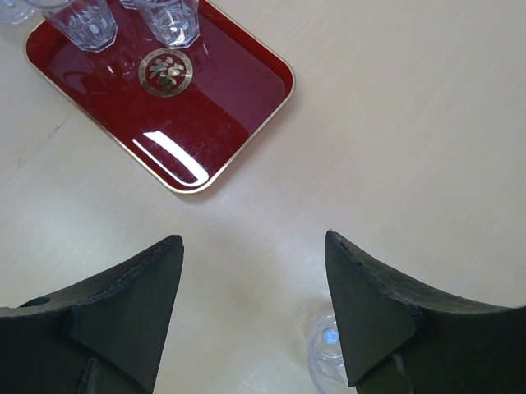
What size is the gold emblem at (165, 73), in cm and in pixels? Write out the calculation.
Actual size ≈ 5.5 cm
Endpoints: (139, 73), (192, 73)
Size in pixels = 192 − 139 = 53 px
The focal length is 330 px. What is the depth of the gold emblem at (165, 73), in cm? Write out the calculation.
Depth = focal length × actual size ÷ size in pixels = 330 × 5.5 ÷ 53 = 34.2 cm
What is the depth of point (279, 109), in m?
0.31
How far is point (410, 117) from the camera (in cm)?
33.2
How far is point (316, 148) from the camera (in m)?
0.32
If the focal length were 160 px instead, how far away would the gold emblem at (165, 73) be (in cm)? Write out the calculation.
Depth = focal length × actual size ÷ size in pixels = 160 × 5.5 ÷ 53 = 16.6 cm
